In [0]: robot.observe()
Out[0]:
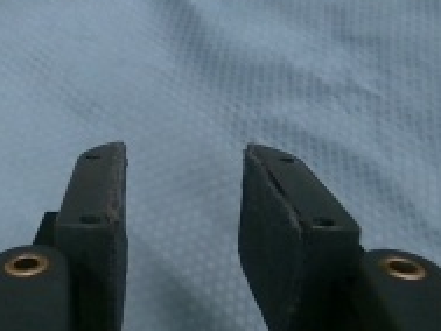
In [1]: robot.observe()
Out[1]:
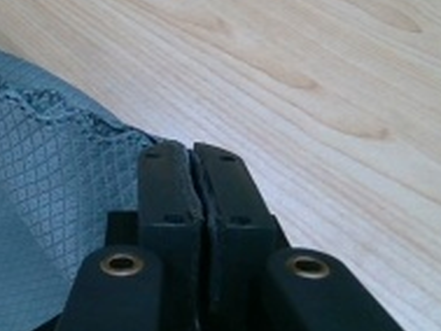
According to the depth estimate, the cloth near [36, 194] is 10 centimeters from the camera.
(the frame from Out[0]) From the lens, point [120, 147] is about 10 centimeters away.
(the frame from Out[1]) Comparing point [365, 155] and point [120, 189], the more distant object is point [365, 155].
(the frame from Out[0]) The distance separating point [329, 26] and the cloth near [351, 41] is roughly 1 centimeter.
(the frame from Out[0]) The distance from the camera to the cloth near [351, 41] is 18 centimeters.
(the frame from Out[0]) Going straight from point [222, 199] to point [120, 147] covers 5 centimeters.
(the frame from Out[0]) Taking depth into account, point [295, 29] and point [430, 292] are 13 centimeters apart.
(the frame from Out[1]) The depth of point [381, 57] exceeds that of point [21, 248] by 6 centimeters.
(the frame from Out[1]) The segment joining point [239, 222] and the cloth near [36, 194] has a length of 4 centimeters.
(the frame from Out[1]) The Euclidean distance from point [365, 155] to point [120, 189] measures 12 centimeters.
